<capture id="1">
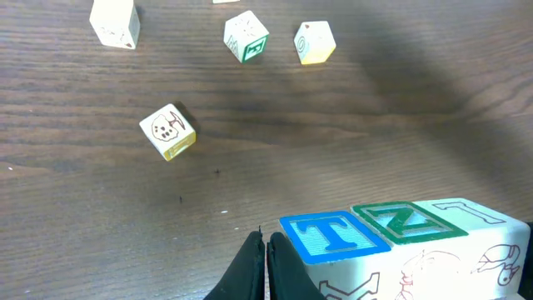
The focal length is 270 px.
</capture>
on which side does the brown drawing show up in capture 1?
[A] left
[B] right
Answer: [B] right
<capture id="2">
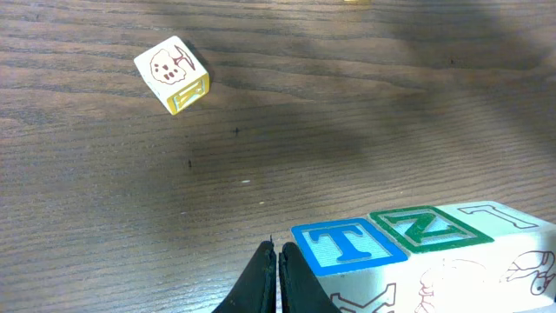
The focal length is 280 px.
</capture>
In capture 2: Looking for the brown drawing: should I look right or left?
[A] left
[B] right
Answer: [B] right
